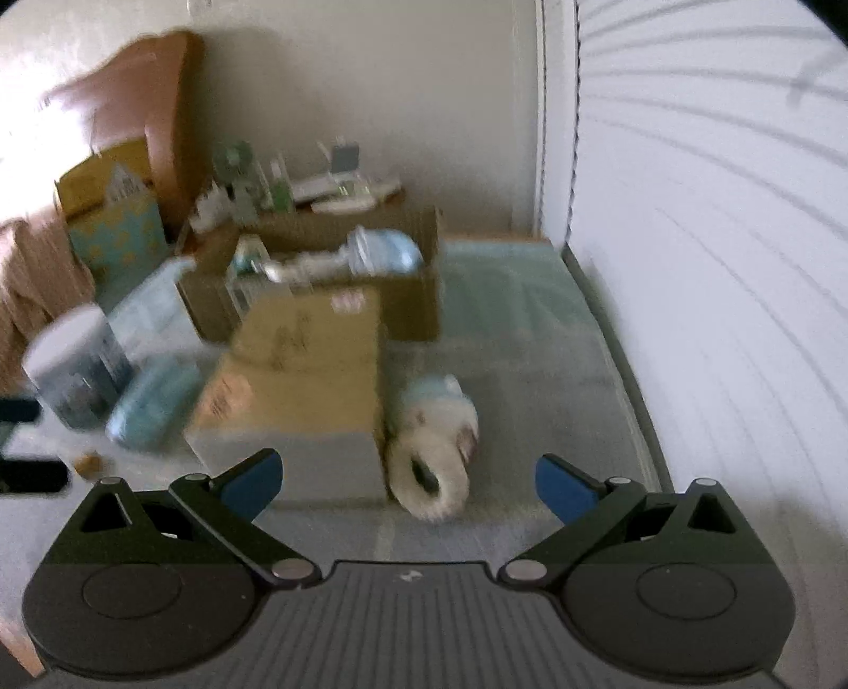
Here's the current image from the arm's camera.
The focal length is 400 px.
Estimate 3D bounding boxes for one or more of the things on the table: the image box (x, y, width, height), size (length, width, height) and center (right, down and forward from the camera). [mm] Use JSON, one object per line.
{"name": "white plush toy", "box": [387, 375, 92, 147], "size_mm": [63, 41, 41], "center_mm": [5, 55, 198]}

